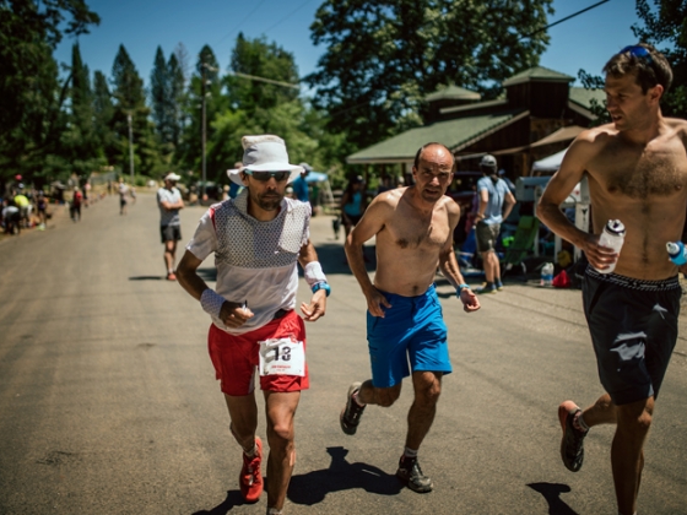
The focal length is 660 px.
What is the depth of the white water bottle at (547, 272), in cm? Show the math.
Edges: (547, 262), (546, 285)
Actual size ≈ 39.1 cm
Apparent size = √((547 − 546)² + (285 − 262)²) = 23 px
Depth = focal length × actual size ÷ apparent size = 660 × 39.1 ÷ 23 = 1122.0 cm
